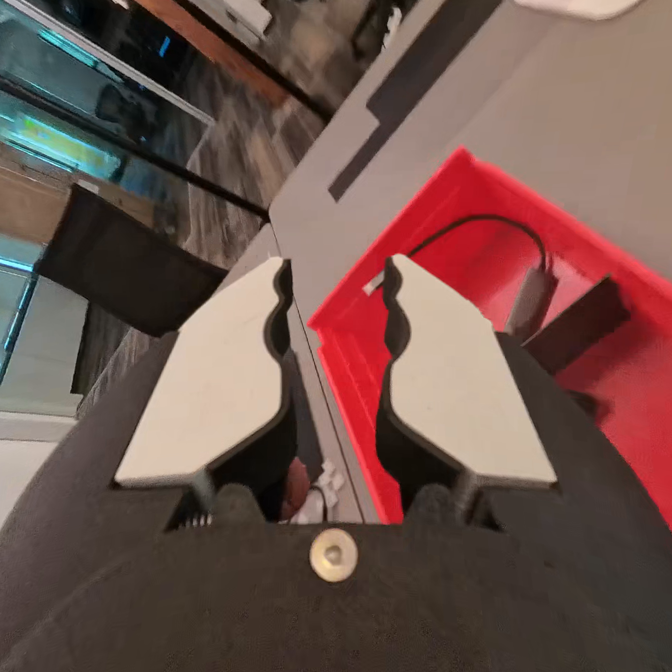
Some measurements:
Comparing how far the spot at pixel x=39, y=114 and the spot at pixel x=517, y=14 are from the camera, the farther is the spot at pixel x=39, y=114.
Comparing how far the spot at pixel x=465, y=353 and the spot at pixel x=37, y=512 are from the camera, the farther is the spot at pixel x=465, y=353.
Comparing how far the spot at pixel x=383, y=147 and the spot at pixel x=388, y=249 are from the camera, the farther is the spot at pixel x=383, y=147.
